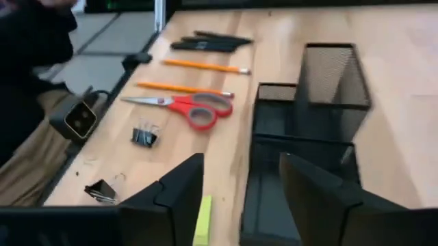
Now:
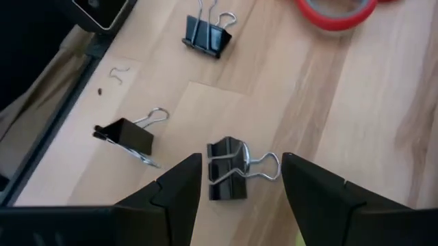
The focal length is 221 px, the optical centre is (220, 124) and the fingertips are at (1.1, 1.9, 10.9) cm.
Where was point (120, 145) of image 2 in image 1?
[101, 193]
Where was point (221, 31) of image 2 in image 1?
[151, 134]
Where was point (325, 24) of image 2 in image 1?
[198, 128]
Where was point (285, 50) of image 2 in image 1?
[183, 140]
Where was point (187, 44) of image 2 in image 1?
[133, 142]
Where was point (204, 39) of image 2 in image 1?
[143, 138]
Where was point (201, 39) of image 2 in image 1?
[141, 139]
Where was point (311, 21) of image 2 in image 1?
[192, 127]
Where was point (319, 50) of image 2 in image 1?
[198, 139]
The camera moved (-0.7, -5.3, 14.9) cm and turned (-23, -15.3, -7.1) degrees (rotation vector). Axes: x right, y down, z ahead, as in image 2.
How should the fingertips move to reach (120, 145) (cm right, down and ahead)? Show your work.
In image 1: (101, 193)
Lens distortion: small
With the camera's turn undone = (101, 193) rotated by (23, 15.3, 7.1) degrees = (170, 90)
Parallax in y = 90 - 145 = -55 px
Pixels from centre = 90 - 124 = -34 px
Depth = (focal length * move down - pixels from centre * move ahead) / parallax = (221 * (-5.3) - (-34) * 14.9) / (-55) = (-1171.3 - (-506.6)) / (-55) = -664.7 / (-55) = 12.1 cm
Right of the camera = (x - centre x) * depth / focal length = (120 - 220) * 12.1 / 221 = -5.5 cm
Down from the camera = (y - centre y) * depth / focal length = (145 - 124) * 12.1 / 221 = 1.1 cm
From the fingertips = (right, down, depth) - fingertips = (-5.5, 1.1, 12.1) - (1.1, 1.9, 10.9) = (-6.6, -0.8, 1.2) cm
Between the fingers? no
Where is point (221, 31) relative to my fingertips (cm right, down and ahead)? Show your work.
In image 1: (151, 134)
Lens distortion: small
With the camera's turn undone = (151, 134) rotated by (23, 15.3, 7.1) degrees = (215, 38)
Parallax in y = 38 - 31 = 7 px, too small to triangulate
Depth by eye ≈ 14.8 cm
Right of the camera = (x - centre x) * depth / focal length = (221 - 220) * 14.8 / 221 = 0.1 cm
Down from the camera = (y - centre y) * depth / focal length = (31 - 124) * 14.8 / 221 = -6.2 cm
From the fingertips = (right, down, depth) - fingertips = (0.1, -6.2, 14.8) - (1.1, 1.9, 10.9) = (-1.0, -8.1, 3.9) cm
Between the fingers? no
